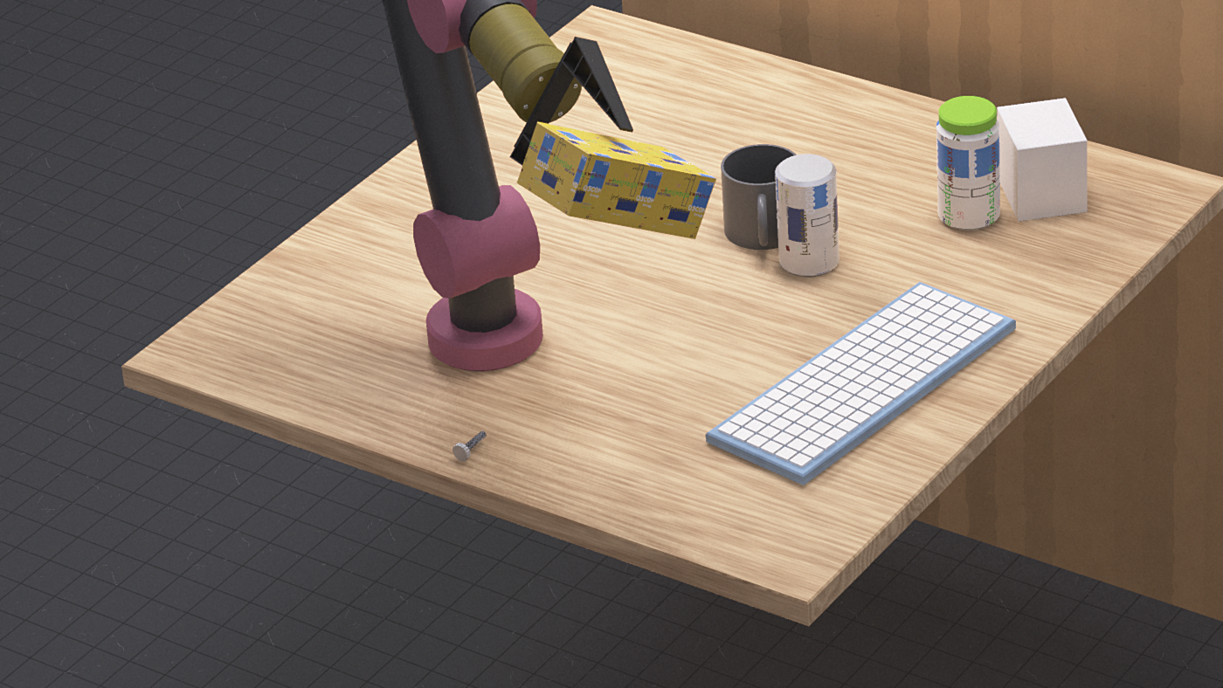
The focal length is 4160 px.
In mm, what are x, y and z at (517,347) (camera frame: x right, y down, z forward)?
(-100, 4, 4420)

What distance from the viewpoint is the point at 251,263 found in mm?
5940

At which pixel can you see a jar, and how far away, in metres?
(968, 163), 4.548 metres

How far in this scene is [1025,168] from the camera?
4.57 m

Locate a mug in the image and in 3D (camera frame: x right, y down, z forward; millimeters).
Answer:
[751,195], at (154, -163, 4558)

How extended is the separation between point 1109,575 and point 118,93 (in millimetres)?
1943

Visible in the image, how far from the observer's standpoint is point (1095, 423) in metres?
5.07

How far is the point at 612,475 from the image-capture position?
4252mm

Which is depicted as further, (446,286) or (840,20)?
(840,20)

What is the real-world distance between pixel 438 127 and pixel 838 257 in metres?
0.50

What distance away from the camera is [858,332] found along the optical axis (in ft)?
14.49

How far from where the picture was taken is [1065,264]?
453.2 centimetres

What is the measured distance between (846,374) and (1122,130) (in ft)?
2.12

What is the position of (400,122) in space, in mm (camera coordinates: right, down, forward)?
(-317, -333, 6248)

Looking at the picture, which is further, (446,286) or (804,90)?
(804,90)

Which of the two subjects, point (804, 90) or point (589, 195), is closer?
point (589, 195)

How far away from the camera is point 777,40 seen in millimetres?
5052

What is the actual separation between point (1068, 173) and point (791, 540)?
673 millimetres

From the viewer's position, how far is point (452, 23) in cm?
420.2
